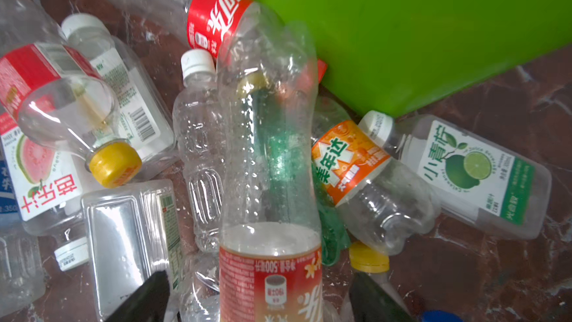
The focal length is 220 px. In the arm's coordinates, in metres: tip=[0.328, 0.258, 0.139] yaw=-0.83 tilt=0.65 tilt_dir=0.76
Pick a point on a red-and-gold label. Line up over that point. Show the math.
Red-and-gold label: at (271, 295)
Where the gripper would land: (254, 271)
Gap right in the picture ≈ 0.008 m
Gap up in the picture ≈ -0.010 m
Picture right, in the arm's axes = (cos(yaw), sin(yaw)) = (cos(-0.83), sin(-0.83)) = (0.675, -0.738)
Picture up, in the arm's axes = (-sin(yaw), cos(yaw)) = (0.738, 0.675)
Move = gap right · picture right + gap up · picture up = 0.008 · (0.675, -0.738) + (-0.010) · (0.738, 0.675) = (-0.002, -0.013) m
Goal = tip + move = (0.328, 0.258) + (-0.002, -0.013) = (0.326, 0.245) m
Distance to move = √((-0.002)² + (-0.013)²) = 0.013 m
Lined up already (within 0.02 m)? 0.013 < 0.02, so yes
